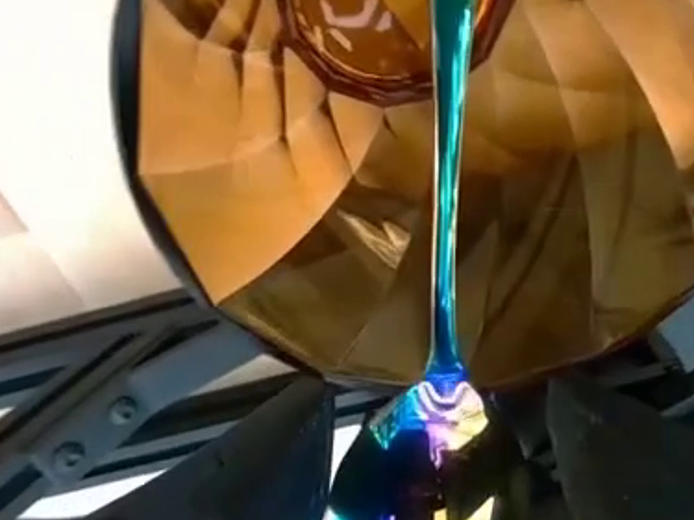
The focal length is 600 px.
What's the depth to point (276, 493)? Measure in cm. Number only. 6.9
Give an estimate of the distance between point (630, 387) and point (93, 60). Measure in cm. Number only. 17.0
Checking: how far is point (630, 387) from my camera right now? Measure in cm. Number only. 13.9
